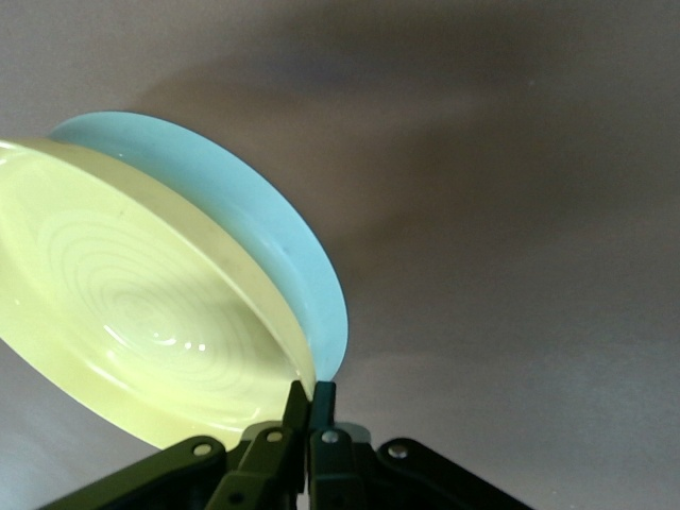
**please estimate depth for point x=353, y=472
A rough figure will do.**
10 cm

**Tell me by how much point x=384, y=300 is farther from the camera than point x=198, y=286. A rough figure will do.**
3 cm

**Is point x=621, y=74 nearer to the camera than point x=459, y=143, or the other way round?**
point x=621, y=74

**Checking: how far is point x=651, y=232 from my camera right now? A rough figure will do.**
13 cm

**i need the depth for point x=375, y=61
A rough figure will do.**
13 cm

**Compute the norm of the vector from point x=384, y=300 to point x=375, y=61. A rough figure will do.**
10 cm

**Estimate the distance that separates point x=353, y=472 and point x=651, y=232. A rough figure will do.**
11 cm

